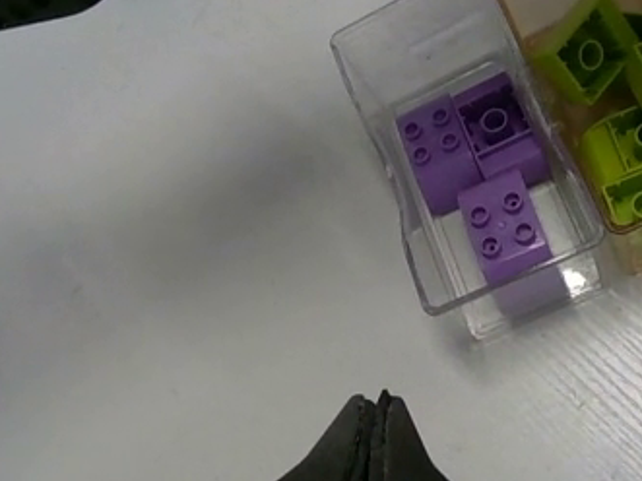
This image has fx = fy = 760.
Quick check: is the purple brick @ 433,134 less than 5.3 centimeters wide?
yes
Identify the direction, left or right, in which the purple brick @ 433,134 must move to be horizontally centred in the picture.
left
